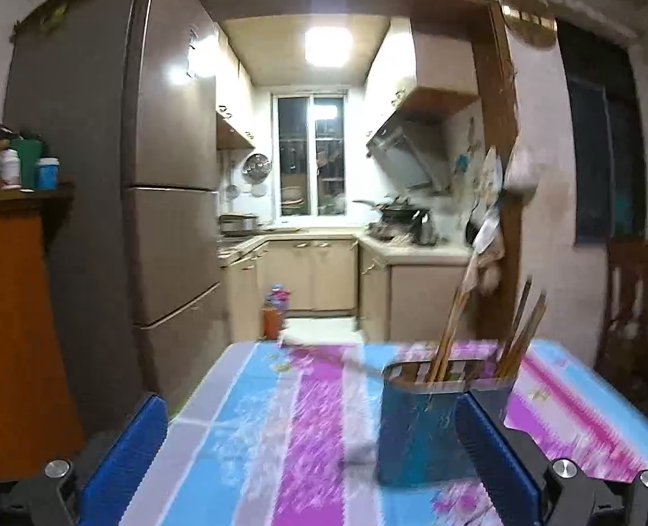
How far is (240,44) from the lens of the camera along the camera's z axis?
2.34 meters

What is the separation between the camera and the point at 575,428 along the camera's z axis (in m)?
0.41

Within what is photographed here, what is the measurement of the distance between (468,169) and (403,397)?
6.441 ft

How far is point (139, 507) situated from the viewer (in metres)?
0.29

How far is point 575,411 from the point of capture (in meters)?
0.45

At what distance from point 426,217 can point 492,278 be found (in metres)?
0.70

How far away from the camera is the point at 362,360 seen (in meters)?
0.70

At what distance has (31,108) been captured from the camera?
2.439 feet

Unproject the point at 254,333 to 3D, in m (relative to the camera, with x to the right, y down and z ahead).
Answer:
(-0.489, 0.491, 2.448)

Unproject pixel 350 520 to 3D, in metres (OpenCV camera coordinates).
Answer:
(0.031, 0.267, 0.300)

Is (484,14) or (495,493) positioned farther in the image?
(484,14)

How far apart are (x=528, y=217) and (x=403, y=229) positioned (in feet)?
3.06

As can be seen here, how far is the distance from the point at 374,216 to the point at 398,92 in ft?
4.32

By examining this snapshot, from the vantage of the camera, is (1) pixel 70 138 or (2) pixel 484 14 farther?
(2) pixel 484 14

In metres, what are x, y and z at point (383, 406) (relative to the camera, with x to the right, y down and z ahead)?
(0.063, 0.148, 0.346)

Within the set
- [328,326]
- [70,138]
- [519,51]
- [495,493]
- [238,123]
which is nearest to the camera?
[495,493]

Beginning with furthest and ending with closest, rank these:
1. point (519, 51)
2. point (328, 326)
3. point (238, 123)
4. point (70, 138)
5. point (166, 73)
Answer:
point (328, 326) → point (238, 123) → point (519, 51) → point (166, 73) → point (70, 138)

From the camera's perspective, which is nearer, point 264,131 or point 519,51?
point 519,51

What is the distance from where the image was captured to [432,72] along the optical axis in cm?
162.8

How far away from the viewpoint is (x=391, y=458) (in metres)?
0.34

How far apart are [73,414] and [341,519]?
2.815 feet

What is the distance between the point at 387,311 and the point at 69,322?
1.46m

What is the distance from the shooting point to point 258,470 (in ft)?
1.25
